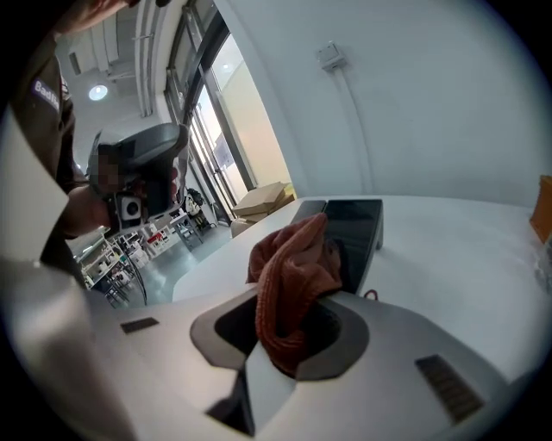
<question>Quick one: depth of the point at (349, 230)?</question>
<answer>Roughly 0.128 m.</answer>
<question>If you measured from the camera, how much farther would the point at (191, 239) be than the cloth @ (288, 271)?</question>
<answer>Roughly 2.734 m.</answer>
<question>What's the extra depth of the point at (231, 116) beyond the point at (324, 113)?</question>
<answer>Roughly 0.754 m.</answer>
<question>Is the point at (193, 170) out past 1.2 m from the camera? Write 1 for yes and 0 for no.</question>
<answer>1</answer>
<question>Work out how far the point at (231, 116) is from the cloth @ (288, 271).</question>
<answer>Roughly 1.643 m.</answer>
<question>If you measured straight from the point at (193, 170) to the point at (191, 239) with a ruler, what would you get?</question>
<answer>Roughly 1.753 m.</answer>
<question>The point at (305, 245) is how far from the camera?</question>
<answer>Roughly 0.095 m.</answer>
